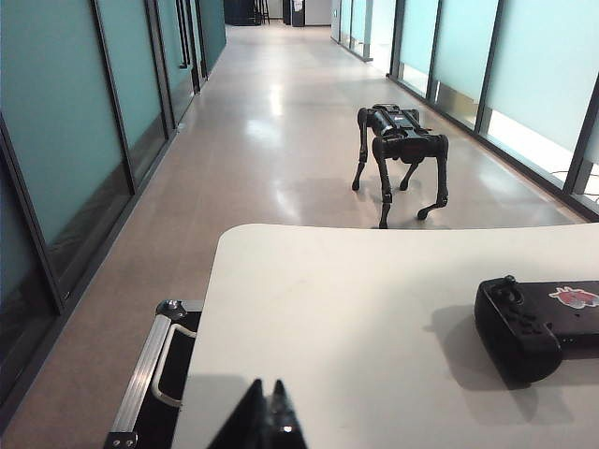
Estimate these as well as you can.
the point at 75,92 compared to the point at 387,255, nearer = point at 387,255
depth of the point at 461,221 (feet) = 6.8
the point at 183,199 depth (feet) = 7.5
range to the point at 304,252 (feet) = 1.8
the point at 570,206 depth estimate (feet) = 7.3
